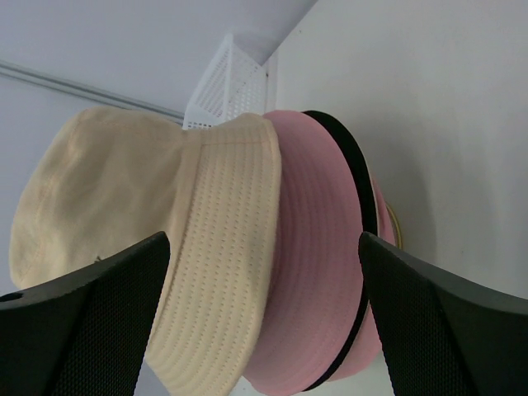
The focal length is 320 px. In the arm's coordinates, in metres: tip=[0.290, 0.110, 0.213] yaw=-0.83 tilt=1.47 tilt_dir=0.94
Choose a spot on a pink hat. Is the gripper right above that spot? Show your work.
Pink hat: at (318, 337)
Where the gripper would land: (508, 279)
Error right in the picture ≈ -0.074 m
Error up in the picture ≈ -0.038 m
Picture right, in the arm's axes = (cos(yaw), sin(yaw)) = (cos(-0.83), sin(-0.83)) = (0.675, -0.738)
Picture up, in the arm's axes = (-sin(yaw), cos(yaw)) = (0.738, 0.675)
Move = error right · picture right + error up · picture up = -0.074 · (0.675, -0.738) + (-0.038) · (0.738, 0.675) = (-0.078, 0.029) m
Target = tip + move = (0.290, 0.110) + (-0.078, 0.029) = (0.212, 0.139) m
Distance to move = √((-0.078)² + 0.029²) = 0.083 m
Lined up (within 0.02 m)? 0.083 ≥ 0.02, so no
